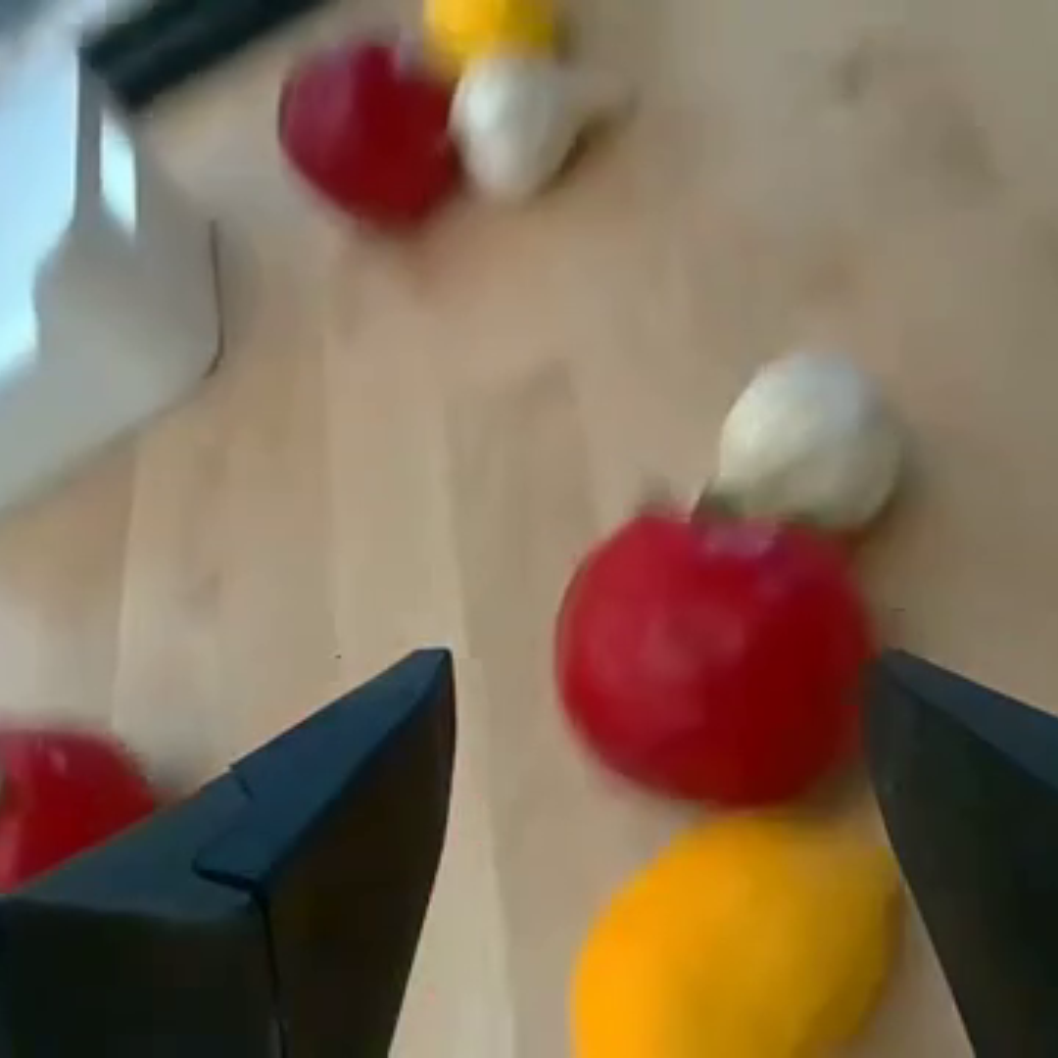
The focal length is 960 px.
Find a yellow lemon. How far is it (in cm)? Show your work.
Location: (742, 941)
Edges: (589, 936), (897, 936)
Span in the image = 897 - 589 = 308 px
Real span ≈ 6.0 cm
Distance = focal length × real span / span in the image = 960 × 6.0 / 308 = 18.7 cm
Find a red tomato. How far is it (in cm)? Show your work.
Location: (715, 618)
Edges: (692, 796), (731, 520)
Span in the image = √((731 - 692)² + (796 - 520)²) = 279 px
Real span ≈ 5.7 cm
Distance = focal length × real span / span in the image = 960 × 5.7 / 279 = 19.6 cm
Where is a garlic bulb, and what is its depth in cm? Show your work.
Location: (806, 436)
Edges: (724, 420), (899, 459)
Span in the image = √((899 - 724)² + (459 - 420)²) = 179 px
Real span ≈ 4.2 cm
Distance = focal length × real span / span in the image = 960 × 4.2 / 179 = 22.5 cm
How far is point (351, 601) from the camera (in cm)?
30.7
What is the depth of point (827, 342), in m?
0.273
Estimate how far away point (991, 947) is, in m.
0.082
